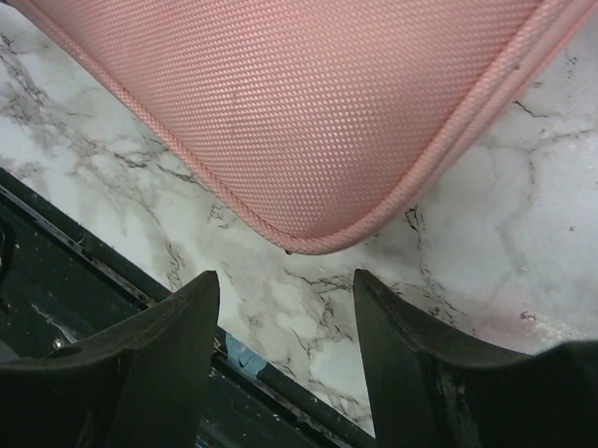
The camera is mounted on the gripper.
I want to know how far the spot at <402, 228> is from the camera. Its depth is about 7.7 in.
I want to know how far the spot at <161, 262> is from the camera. Its depth is about 10.5 in.
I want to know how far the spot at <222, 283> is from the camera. Its depth is about 9.7 in.
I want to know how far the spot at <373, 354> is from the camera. Its depth is about 4.3 in.
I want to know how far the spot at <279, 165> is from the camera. Its depth is about 4.4 in.
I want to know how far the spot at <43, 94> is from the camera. Its depth is about 11.6 in.
